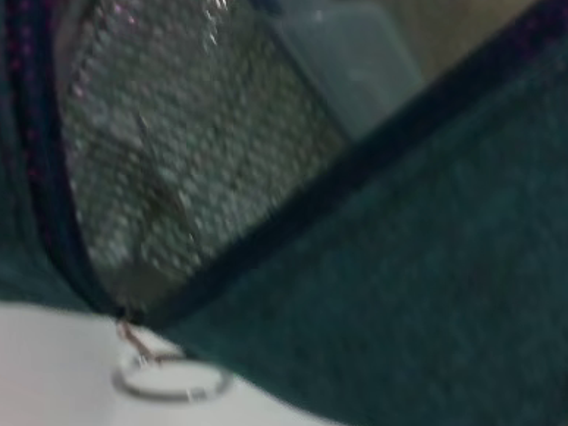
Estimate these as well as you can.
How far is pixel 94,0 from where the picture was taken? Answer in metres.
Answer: The depth is 0.301 metres.
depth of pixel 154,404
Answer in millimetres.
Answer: Maybe 341 millimetres.
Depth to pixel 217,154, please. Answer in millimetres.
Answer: Around 314 millimetres.
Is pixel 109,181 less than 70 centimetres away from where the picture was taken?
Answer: Yes.
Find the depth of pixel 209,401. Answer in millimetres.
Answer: Roughly 336 millimetres.
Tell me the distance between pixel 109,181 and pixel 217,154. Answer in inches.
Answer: My estimate is 1.5 inches.
